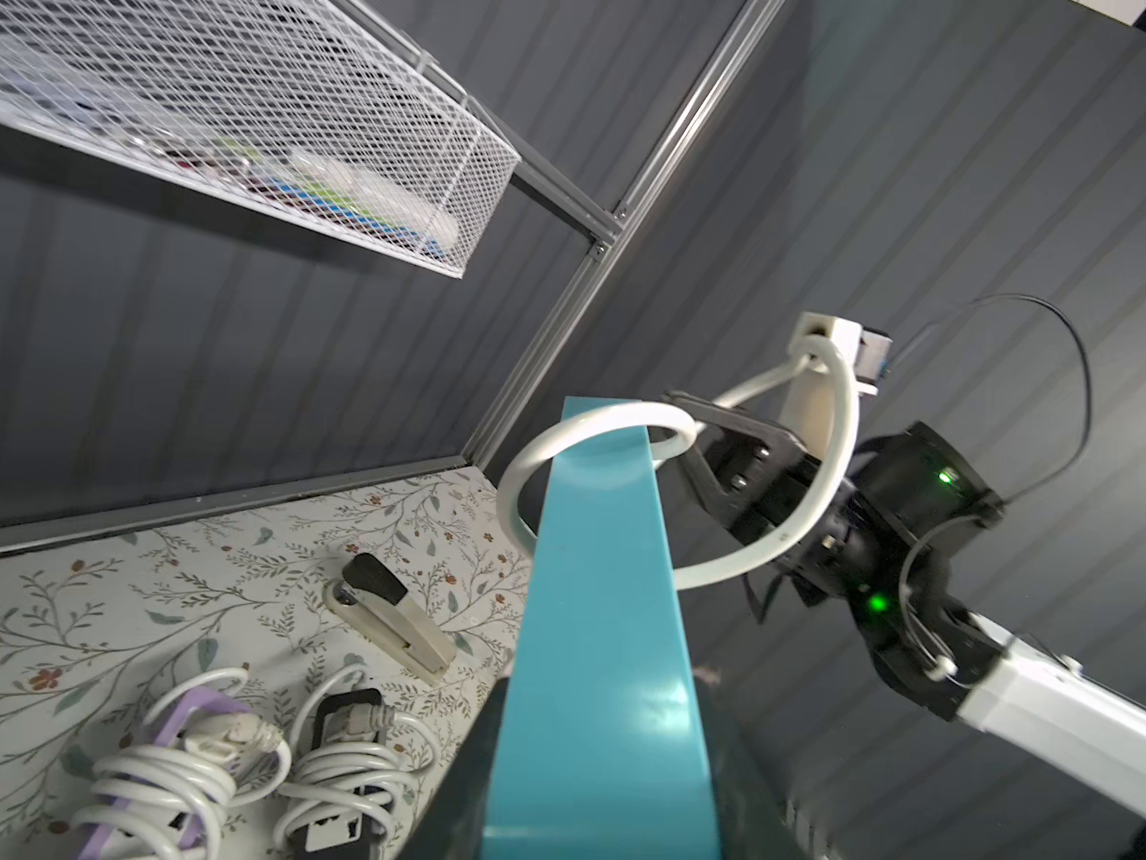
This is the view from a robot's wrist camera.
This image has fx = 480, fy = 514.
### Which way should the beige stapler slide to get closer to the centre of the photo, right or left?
Right.

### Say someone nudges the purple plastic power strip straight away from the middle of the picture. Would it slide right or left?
Left.

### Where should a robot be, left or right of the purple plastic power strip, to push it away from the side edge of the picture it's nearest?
Left.

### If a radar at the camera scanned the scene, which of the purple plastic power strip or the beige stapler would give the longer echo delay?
The beige stapler.

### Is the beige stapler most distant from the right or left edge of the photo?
Right.

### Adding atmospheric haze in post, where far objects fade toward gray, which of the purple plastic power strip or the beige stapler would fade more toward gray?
The beige stapler.

